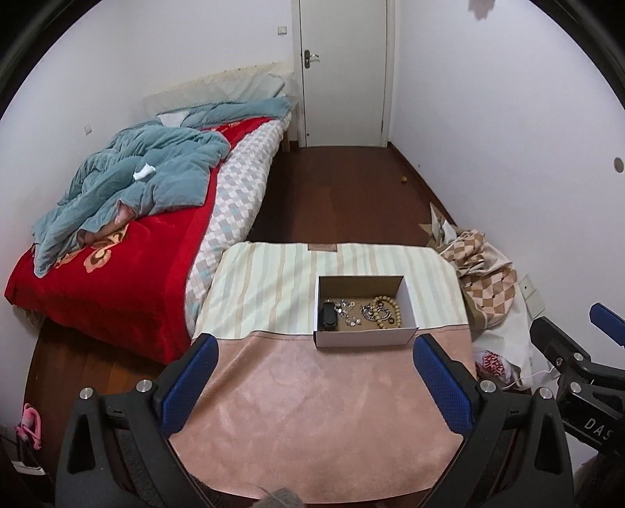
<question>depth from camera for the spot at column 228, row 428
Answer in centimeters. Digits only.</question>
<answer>32</answer>
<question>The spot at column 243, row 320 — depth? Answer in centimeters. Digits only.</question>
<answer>47</answer>
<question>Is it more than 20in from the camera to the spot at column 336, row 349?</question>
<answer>nope</answer>
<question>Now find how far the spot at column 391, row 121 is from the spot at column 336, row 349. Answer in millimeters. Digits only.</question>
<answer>2433</answer>
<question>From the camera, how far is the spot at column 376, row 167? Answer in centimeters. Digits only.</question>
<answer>194</answer>
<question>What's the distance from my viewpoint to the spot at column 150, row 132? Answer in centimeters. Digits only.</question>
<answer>84</answer>
